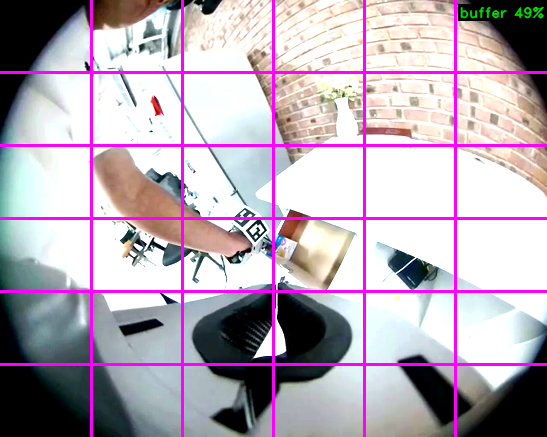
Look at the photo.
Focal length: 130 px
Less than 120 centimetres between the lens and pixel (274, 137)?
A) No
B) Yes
B) Yes
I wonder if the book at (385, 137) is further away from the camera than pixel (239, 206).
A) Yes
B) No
B) No
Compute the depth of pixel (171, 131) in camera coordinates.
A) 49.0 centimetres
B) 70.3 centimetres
B) 70.3 centimetres
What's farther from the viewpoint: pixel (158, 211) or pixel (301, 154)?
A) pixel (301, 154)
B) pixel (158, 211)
A) pixel (301, 154)
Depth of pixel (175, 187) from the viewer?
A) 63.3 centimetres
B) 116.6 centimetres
B) 116.6 centimetres
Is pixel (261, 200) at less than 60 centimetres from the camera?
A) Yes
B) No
B) No
